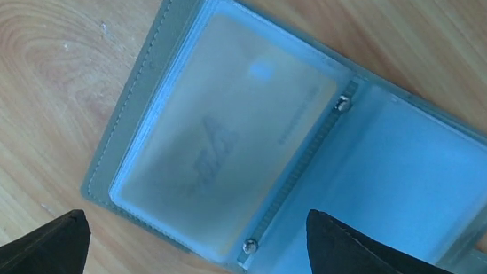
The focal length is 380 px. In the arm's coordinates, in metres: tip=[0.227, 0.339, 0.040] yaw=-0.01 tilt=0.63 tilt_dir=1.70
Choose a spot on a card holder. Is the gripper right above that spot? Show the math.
Card holder: at (262, 133)
Where the gripper would land: (186, 210)
Error right in the picture ~ 0.031 m
Error up in the picture ~ 0.034 m
Picture right, in the arm's axes = (cos(yaw), sin(yaw)) = (cos(-0.01), sin(-0.01)) = (1.000, -0.010)
Picture up, in the arm's axes = (-sin(yaw), cos(yaw)) = (0.010, 1.000)
Move = error right * picture right + error up * picture up = 0.031 * (1.000, -0.010) + 0.034 * (0.010, 1.000) = (0.031, 0.034) m
New position = tip + move = (0.227, 0.339) + (0.031, 0.034) = (0.258, 0.373) m
Distance to move = sqrt(0.031**2 + 0.034**2) = 0.046 m
Lined up (within 0.02 m)? 0.046 >= 0.02, so no
